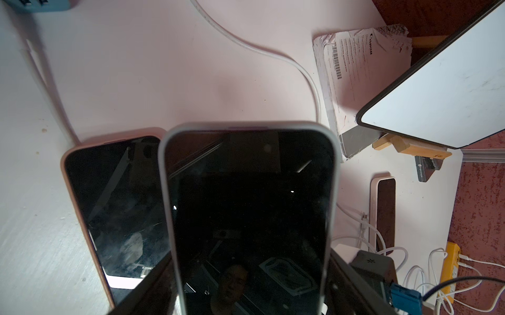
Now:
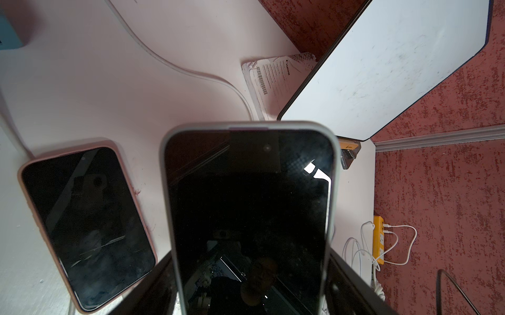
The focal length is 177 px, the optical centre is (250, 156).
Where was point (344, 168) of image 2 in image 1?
[420, 180]
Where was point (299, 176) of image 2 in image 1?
moved
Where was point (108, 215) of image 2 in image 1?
[152, 217]
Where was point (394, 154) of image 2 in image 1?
[492, 168]
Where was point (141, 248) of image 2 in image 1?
hidden
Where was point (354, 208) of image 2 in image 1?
[425, 230]
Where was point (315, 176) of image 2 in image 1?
moved
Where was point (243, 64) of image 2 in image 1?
[316, 38]
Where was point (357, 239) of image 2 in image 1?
[424, 269]
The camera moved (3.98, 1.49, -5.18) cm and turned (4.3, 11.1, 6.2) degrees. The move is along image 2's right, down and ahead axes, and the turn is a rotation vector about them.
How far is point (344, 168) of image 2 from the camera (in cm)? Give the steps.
Same point in image 1: (420, 180)
Lens distortion: small
Without the rotation = (420, 180) rotated by (-4.3, -11.1, -6.2) degrees = (367, 175)
Shift in x = 367 - 344 = 23 px
Pixels from centre = 367 - 250 = 117 px
Depth = (focal length · move right - pixels from centre · move ahead) / shift = (177 · 3.98 - 117 · (-5.18)) / 23 = (704.46 - (-606.06)) / 23 = 1310.52 / 23 = 57.0 cm
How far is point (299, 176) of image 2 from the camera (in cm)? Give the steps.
Same point in image 1: it moved, so can't triangulate
Depth ≈ 7.0 cm
